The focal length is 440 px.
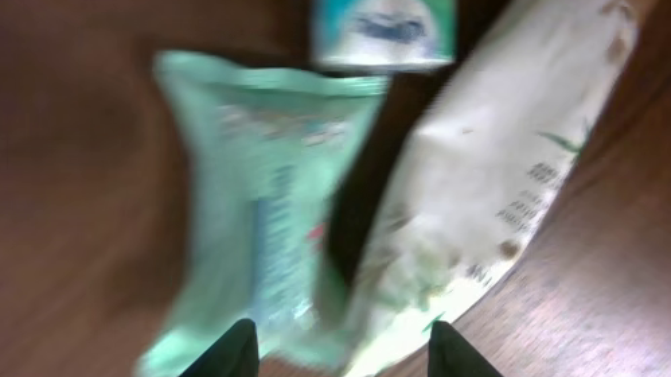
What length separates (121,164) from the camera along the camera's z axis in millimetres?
189

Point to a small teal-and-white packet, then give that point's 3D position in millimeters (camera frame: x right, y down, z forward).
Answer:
(385, 3), at (20, -74, 173)

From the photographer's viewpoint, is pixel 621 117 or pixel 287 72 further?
pixel 621 117

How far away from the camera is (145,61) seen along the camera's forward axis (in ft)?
0.612

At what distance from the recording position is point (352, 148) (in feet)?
0.601

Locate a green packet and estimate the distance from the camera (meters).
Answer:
(266,213), 0.167 meters

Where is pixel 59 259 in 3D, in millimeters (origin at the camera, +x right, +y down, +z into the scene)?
(-119, 30, 189)

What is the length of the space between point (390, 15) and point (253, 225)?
99mm

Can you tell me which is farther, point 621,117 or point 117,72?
point 621,117

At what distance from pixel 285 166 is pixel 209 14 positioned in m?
0.079

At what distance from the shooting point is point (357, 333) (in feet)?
0.535

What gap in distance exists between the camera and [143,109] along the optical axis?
0.618 ft

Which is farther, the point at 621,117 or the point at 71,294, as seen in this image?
the point at 621,117

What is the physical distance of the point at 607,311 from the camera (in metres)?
0.233

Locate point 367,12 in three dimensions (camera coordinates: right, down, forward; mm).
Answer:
(13, -70, 172)

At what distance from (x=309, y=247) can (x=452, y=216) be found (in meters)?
0.058

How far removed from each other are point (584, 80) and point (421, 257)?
0.098 meters

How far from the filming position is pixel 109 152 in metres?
0.188

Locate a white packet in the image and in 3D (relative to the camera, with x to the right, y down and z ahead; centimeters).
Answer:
[506,171], at (7.0, -0.7, 17.7)

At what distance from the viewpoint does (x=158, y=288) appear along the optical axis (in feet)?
0.643
